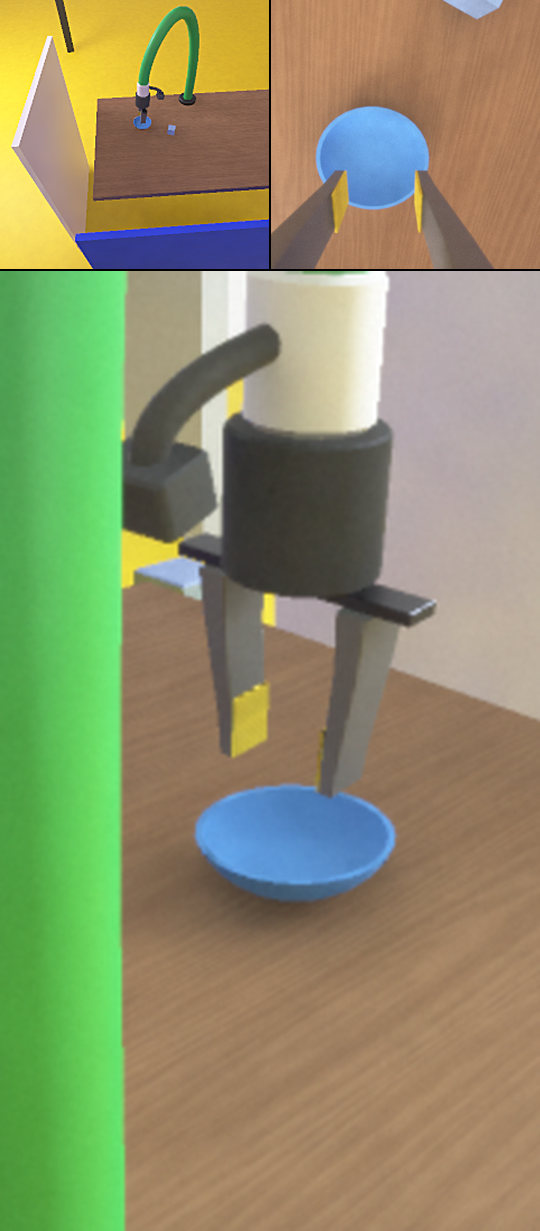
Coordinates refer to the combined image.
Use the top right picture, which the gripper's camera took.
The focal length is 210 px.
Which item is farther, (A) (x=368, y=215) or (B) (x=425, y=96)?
(A) (x=368, y=215)

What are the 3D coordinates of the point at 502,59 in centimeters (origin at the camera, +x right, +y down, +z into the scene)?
(7.7, -6.0, 17.0)

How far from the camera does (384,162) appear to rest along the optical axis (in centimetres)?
18.4

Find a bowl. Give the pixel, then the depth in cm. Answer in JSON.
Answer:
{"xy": [373, 156], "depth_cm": 18.1}

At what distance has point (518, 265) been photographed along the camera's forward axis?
242 millimetres

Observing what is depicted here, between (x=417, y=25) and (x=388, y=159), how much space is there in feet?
0.356

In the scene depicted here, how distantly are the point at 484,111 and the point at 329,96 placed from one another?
0.130m

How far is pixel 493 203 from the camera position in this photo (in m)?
0.213

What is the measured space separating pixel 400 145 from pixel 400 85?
0.049 m

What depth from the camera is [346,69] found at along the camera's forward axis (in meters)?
0.161

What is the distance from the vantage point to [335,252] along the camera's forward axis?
21.5cm

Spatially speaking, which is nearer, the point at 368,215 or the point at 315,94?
the point at 315,94

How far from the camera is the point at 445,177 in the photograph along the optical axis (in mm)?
199

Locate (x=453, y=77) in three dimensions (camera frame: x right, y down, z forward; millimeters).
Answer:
(38, -46, 171)

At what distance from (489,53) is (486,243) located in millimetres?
191

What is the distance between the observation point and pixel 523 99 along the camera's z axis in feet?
0.598

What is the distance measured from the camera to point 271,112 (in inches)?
6.53

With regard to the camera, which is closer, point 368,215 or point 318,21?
point 318,21
